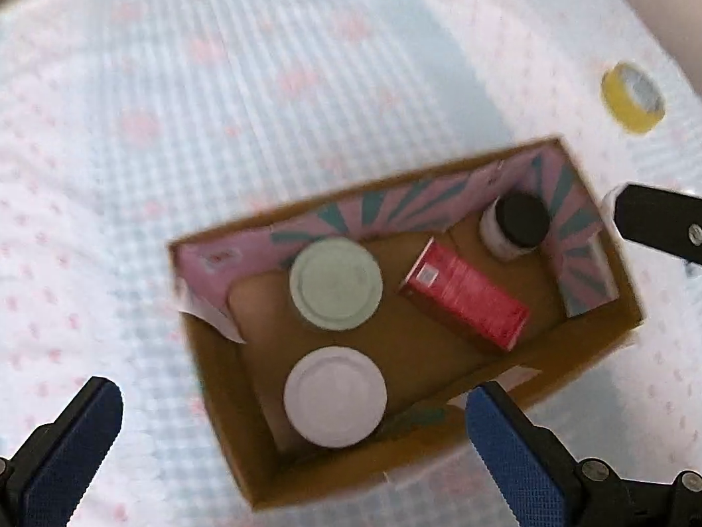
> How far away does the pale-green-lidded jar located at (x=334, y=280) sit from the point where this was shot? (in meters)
Approx. 0.297 m.
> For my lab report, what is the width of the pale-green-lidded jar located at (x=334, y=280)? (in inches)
Approx. 2.7 in.
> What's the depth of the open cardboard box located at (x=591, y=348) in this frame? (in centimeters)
Approx. 23.2 cm.
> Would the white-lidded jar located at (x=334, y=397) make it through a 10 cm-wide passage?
Yes.
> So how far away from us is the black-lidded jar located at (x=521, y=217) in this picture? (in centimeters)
Approx. 30.4 cm.
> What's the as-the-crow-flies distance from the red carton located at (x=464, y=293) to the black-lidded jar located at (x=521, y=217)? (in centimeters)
Approx. 8.7 cm.
